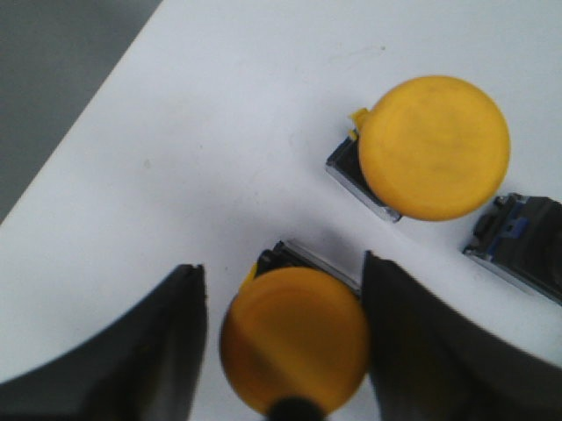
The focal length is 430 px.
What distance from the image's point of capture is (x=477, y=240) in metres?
0.185

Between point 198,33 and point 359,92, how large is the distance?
74mm

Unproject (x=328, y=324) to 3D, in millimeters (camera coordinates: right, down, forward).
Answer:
(12, 33, 106)

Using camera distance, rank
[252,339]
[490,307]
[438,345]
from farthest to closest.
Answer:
1. [490,307]
2. [252,339]
3. [438,345]

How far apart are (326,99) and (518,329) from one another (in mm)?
127

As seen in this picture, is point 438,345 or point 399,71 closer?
point 438,345

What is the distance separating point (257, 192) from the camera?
0.606 ft

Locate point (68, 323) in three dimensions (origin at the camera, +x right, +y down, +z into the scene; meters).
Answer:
(-0.090, 0.056, 0.183)

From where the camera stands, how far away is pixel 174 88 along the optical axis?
18.6cm

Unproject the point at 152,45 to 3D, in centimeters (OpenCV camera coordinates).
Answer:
(-5.5, -6.3, 18.6)

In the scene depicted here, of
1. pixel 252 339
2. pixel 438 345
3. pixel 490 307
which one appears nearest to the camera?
pixel 438 345

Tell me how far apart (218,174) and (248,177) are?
0.013 metres

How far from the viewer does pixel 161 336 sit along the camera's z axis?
82 mm

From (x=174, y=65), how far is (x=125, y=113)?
0.097 ft

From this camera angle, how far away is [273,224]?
184mm

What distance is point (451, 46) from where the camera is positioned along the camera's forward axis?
0.614ft

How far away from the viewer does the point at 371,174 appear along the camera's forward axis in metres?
0.111

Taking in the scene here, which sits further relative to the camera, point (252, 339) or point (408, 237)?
point (408, 237)

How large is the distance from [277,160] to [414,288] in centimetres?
9.7

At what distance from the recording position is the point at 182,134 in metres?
0.185

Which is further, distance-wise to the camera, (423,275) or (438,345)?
(423,275)

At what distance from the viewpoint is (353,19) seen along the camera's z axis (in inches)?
7.37

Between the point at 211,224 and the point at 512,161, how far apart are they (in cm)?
13.2
